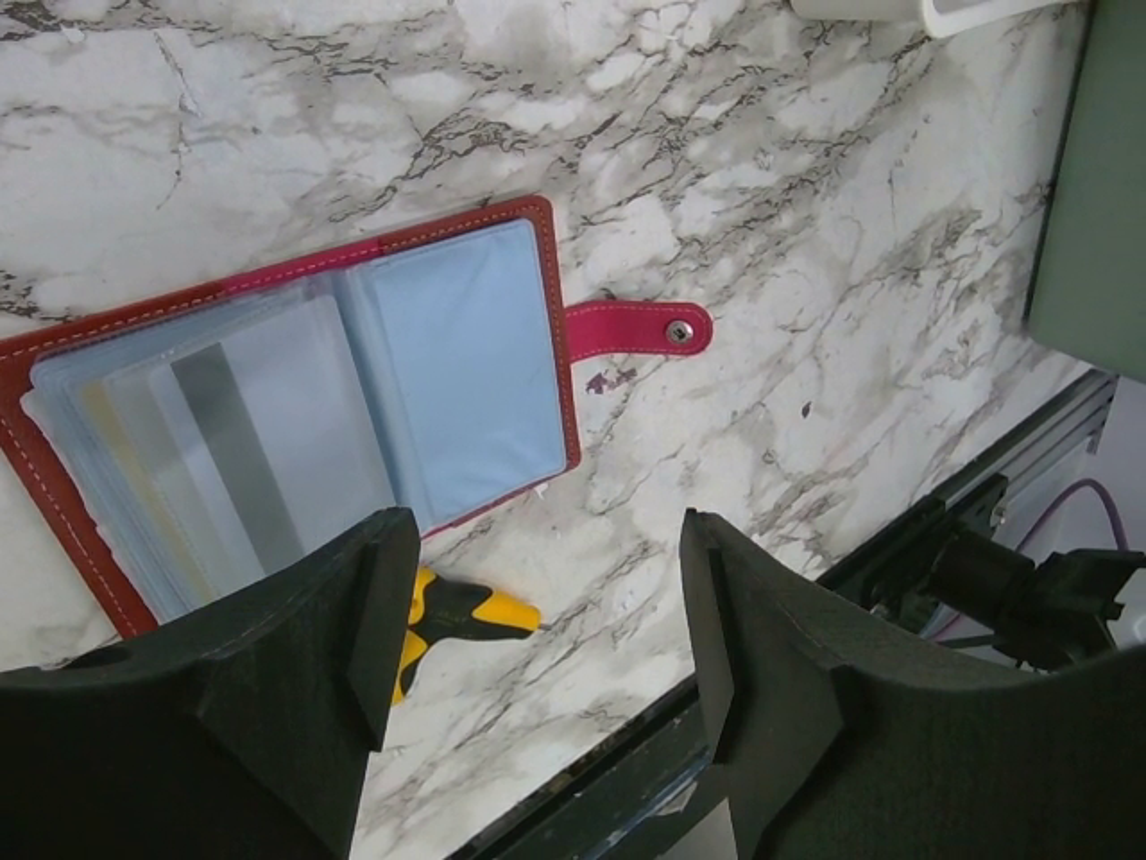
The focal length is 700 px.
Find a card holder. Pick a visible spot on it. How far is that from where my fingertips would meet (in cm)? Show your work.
Where the fingertips would meet: at (547, 528), depth ≈ 14.9 cm
Card holder: at (228, 420), depth ≈ 17.6 cm
Forward = object depth - fingertip depth = 17.6 - 14.9 = 2.7 cm
Right of the fingertips ≈ -8.1 cm
Down from the fingertips ≈ -2.4 cm
Straight-line distance = sqrt(forward^2 + right^2 + down^2) = sqrt(2.7^2 + (-8.1)^2 + (-2.4)^2) = 8.9 cm
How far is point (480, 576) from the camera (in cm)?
27.6
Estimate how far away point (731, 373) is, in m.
0.325
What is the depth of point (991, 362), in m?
0.506
